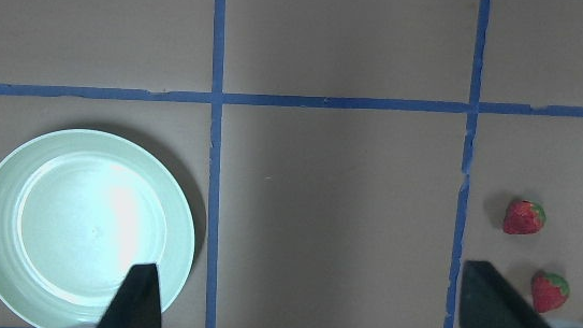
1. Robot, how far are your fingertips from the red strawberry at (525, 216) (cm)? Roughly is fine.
Roughly 37 cm.
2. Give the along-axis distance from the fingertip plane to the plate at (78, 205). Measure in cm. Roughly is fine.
29 cm in the pointing direction.
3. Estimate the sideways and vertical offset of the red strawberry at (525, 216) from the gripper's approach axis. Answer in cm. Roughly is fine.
Move 21 cm to the right and 8 cm down.
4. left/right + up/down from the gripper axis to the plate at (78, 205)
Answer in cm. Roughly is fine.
In the tool frame, pointing the fingers straight at the plate at (78, 205) calls for a shift of 20 cm to the left and 7 cm down.
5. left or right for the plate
Left, as far as I can tell.
